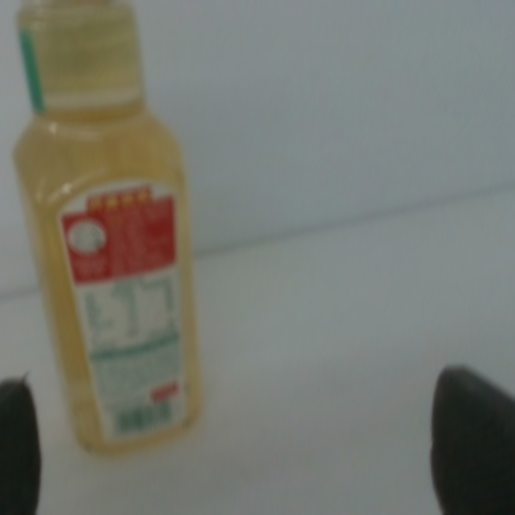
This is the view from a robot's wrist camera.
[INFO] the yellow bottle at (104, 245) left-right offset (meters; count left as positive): 0.041
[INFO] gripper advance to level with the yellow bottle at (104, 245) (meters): 0.115
